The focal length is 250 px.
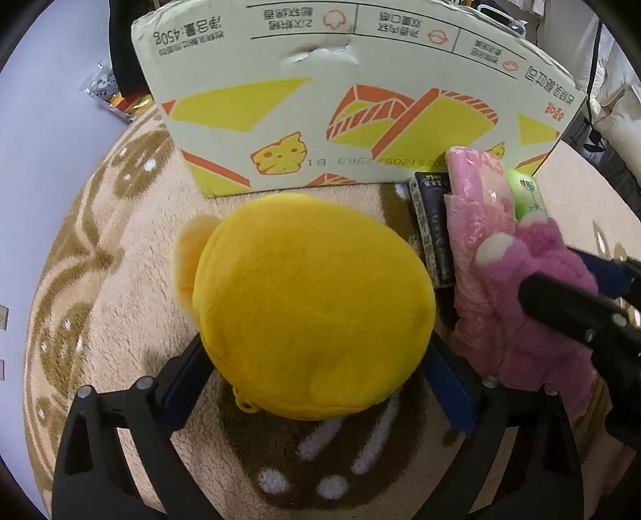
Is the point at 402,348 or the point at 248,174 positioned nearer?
the point at 402,348

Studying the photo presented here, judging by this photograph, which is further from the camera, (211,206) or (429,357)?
(211,206)

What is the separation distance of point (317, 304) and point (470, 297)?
0.252ft

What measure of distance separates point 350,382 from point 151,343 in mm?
113

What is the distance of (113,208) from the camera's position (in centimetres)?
15.8

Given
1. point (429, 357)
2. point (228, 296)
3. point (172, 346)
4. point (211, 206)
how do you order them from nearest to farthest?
point (228, 296), point (429, 357), point (172, 346), point (211, 206)

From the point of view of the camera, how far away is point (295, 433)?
99 mm

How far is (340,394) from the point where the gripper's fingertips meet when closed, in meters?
0.06

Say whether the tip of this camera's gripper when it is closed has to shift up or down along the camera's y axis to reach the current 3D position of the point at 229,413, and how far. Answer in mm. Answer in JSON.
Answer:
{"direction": "down", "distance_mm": 41}

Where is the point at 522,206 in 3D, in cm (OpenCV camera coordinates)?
(12.4, -3.3, 10.8)

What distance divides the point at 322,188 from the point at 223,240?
84 millimetres

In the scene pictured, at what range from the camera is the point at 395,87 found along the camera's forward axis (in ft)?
0.27

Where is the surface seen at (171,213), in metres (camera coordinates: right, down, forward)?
(-0.097, -0.032, 0.142)

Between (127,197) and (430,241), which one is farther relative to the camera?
(127,197)

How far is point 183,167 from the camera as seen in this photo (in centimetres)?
15.9

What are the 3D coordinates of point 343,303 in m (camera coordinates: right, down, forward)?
(0.008, 0.012, 0.071)

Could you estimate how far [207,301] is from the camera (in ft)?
0.23

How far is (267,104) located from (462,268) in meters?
0.11

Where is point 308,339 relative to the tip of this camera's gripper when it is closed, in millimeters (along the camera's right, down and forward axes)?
(-2, -12, -60)

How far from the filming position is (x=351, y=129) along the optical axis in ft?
0.34

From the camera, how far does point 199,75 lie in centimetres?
6.6

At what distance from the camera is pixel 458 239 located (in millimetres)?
103

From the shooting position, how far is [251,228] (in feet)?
0.25

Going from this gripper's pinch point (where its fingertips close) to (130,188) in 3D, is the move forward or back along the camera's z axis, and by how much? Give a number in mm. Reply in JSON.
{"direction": "forward", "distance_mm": 32}

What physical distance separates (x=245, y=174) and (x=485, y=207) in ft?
0.41

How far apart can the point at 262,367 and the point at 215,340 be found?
0.054 ft

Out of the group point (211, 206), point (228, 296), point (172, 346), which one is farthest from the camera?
point (211, 206)
